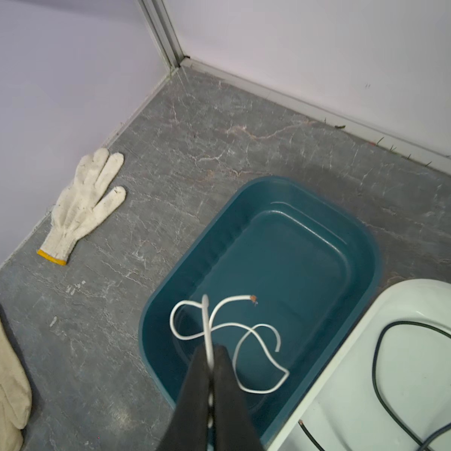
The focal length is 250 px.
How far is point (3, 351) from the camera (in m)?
0.386
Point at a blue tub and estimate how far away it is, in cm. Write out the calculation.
Pixel: (363, 241)
Edges: (184, 255), (329, 358)
Size in the image = √((329 - 184)² + (358 - 255)²) = 178 px
Physical size ≈ 16.7 cm
Distance = focal length × physical size / size in the image = 250 × 16.7 / 178 = 23.5 cm
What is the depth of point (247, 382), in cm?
28.0
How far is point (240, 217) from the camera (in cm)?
32.6
